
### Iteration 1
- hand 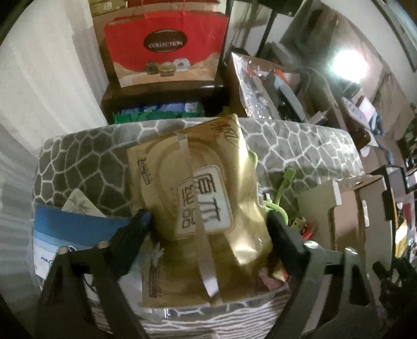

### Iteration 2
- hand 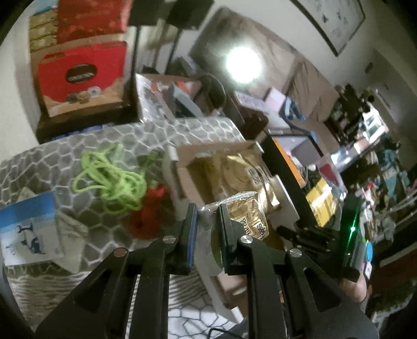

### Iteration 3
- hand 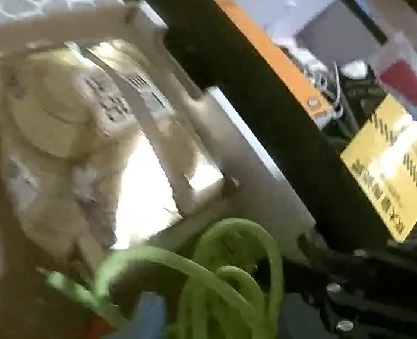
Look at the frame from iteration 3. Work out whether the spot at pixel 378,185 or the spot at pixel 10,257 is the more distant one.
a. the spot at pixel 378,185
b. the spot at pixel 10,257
a.
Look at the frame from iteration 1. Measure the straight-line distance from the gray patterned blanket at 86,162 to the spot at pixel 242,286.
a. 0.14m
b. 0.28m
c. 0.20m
c.
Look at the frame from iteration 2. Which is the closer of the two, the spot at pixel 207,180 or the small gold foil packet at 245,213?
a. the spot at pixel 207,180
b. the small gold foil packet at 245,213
b.
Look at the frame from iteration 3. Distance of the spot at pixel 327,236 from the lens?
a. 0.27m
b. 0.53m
a.
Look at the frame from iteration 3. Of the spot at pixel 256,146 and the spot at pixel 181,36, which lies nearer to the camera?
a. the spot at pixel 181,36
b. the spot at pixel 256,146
b.
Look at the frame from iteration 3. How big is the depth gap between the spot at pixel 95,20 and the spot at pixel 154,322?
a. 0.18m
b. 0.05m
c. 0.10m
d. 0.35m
c.
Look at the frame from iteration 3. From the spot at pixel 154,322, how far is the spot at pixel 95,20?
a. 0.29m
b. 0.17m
b.
